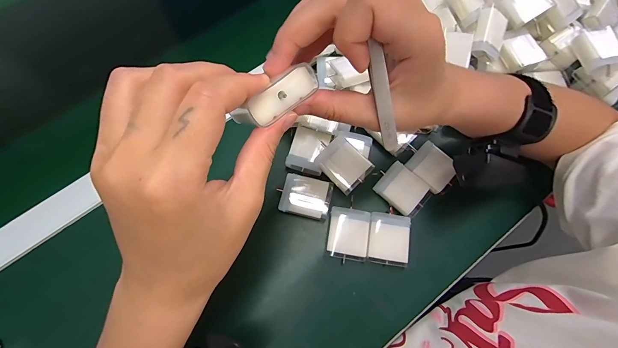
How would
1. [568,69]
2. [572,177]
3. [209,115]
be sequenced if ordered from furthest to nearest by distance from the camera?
[568,69]
[572,177]
[209,115]

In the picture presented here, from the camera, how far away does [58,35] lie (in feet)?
5.059

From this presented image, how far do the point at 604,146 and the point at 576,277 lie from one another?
0.374 feet

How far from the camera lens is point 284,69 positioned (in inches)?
6.42

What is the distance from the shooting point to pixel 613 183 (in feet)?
0.777

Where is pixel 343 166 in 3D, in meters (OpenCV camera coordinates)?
(0.035, -0.008, 0.313)

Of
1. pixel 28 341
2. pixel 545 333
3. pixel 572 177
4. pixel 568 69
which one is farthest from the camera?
pixel 568 69

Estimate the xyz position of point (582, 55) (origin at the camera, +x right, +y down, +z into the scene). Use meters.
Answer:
(0.310, -0.134, 0.340)

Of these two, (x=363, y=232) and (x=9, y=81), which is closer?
(x=363, y=232)

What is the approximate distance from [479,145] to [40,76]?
6.788 feet

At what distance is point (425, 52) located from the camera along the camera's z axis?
155 millimetres

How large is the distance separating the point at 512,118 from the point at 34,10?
200.2cm

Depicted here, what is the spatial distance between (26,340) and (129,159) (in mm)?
337

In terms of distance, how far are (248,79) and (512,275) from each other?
0.338 m

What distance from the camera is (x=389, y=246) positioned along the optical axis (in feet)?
1.006

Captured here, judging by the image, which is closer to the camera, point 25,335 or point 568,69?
point 25,335

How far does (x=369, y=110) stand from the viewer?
178 millimetres

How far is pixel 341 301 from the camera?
312 millimetres

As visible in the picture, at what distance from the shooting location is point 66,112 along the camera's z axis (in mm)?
1701

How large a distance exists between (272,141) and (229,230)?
5.1 cm

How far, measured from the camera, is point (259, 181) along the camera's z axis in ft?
0.522

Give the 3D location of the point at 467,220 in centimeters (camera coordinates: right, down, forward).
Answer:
(17.6, 5.2, 33.3)
